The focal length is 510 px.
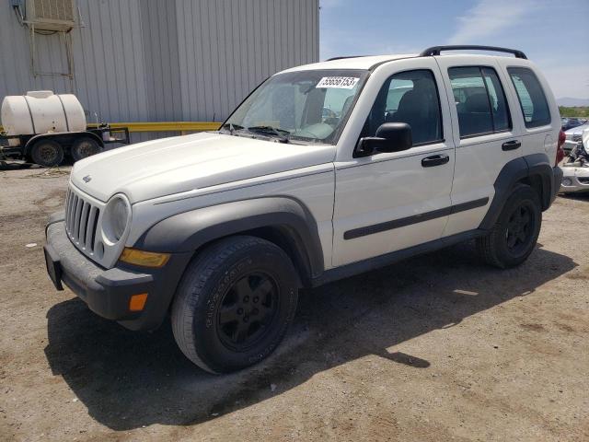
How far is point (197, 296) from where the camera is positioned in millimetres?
2766

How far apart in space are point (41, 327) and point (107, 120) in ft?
37.5

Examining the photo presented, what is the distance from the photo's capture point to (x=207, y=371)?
3031 millimetres

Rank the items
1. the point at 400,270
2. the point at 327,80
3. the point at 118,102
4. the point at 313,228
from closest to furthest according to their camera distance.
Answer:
the point at 313,228
the point at 327,80
the point at 400,270
the point at 118,102

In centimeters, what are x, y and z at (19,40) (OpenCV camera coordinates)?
(-691, -455, 1272)

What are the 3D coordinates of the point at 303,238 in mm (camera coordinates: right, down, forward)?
(54, 112, 3145)

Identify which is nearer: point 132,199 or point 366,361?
point 132,199

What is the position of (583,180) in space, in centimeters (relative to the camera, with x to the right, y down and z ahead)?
(457, -63, 799)

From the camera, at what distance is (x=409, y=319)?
12.6 ft

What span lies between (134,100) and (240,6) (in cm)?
456

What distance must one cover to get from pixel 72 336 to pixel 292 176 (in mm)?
1933

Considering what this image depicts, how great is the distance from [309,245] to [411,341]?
1.03 metres

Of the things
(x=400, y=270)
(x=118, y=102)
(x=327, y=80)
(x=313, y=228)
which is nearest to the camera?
(x=313, y=228)

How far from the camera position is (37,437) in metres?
2.53

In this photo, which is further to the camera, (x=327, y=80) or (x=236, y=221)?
(x=327, y=80)

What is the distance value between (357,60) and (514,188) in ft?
6.12

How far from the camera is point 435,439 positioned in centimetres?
251

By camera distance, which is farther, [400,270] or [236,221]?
[400,270]

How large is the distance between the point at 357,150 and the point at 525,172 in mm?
1973

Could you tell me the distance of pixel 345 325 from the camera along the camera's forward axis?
3.74 m

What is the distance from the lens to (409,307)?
4059mm

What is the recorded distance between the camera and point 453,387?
9.71 ft

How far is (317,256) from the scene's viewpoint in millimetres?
3262
